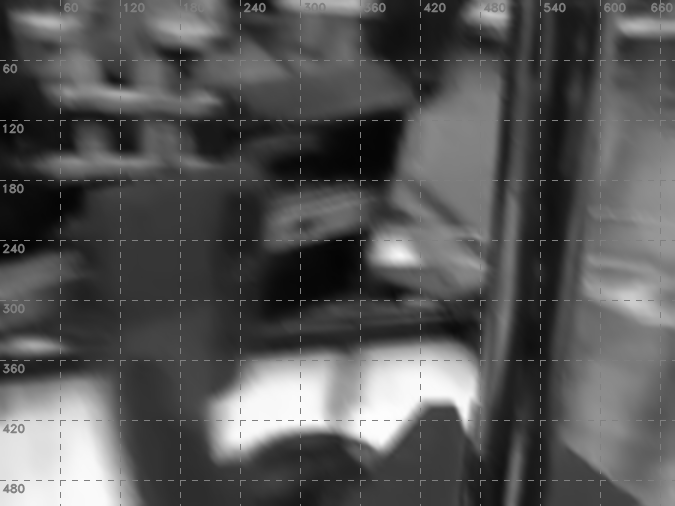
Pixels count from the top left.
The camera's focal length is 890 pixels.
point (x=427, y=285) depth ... 0.67 m
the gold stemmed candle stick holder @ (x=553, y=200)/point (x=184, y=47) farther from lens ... Point (x=184, y=47)
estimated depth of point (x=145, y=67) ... 2.12 m
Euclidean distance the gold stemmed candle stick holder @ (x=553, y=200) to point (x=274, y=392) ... 0.52 m
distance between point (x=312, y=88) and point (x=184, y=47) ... 2.01 m
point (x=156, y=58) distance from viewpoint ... 2.11 m
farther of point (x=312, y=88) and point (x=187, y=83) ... Point (x=187, y=83)
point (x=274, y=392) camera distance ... 0.57 m
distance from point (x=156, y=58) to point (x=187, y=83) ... 0.09 m
